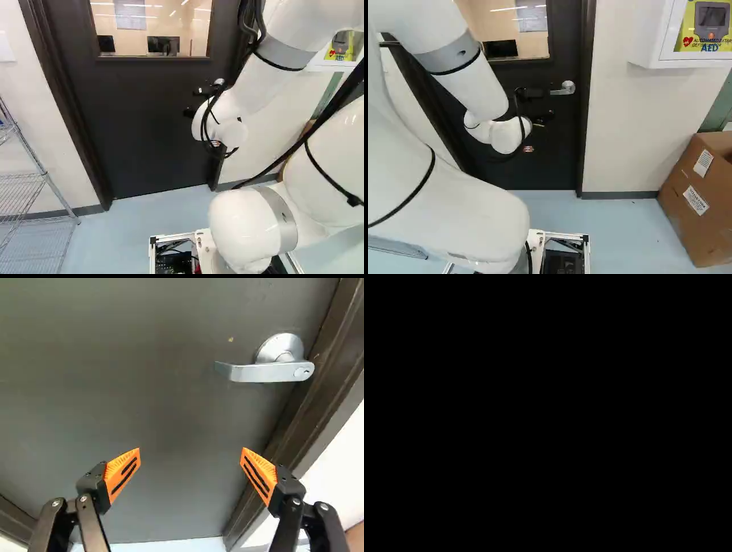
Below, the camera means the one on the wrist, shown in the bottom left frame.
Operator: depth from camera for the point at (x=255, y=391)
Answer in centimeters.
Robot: 28.6 centimeters
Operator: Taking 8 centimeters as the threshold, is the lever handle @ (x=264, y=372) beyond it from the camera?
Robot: yes
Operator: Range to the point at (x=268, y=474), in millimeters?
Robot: 126 millimeters
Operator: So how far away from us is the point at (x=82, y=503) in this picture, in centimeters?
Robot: 9.9 centimeters
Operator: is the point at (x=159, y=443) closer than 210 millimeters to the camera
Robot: no
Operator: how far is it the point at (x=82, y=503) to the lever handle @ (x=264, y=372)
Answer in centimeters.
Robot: 25.1 centimeters
